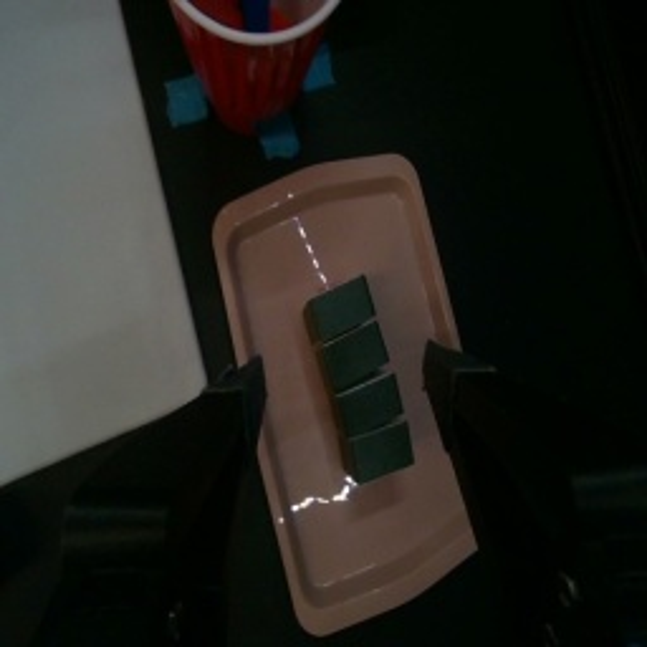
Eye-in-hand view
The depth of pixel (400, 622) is 270 millimeters.
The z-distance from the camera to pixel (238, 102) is 229 millimeters.
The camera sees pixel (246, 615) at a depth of 251 millimeters.
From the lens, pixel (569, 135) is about 338 millimeters away.
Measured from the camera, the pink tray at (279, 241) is 277 millimeters away.
